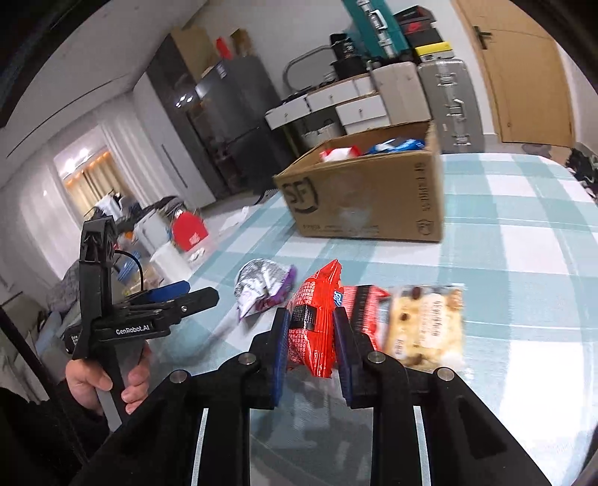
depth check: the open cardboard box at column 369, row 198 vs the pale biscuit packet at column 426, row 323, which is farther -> the open cardboard box
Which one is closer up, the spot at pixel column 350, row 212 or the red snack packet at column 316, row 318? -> the red snack packet at column 316, row 318
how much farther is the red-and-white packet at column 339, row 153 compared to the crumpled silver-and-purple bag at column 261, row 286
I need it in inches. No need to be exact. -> 3 inches
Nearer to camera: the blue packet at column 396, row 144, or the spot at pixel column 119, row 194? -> the blue packet at column 396, row 144
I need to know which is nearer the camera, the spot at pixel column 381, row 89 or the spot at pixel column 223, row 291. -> the spot at pixel column 223, row 291
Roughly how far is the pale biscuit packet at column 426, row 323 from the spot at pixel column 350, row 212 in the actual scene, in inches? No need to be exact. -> 7 inches
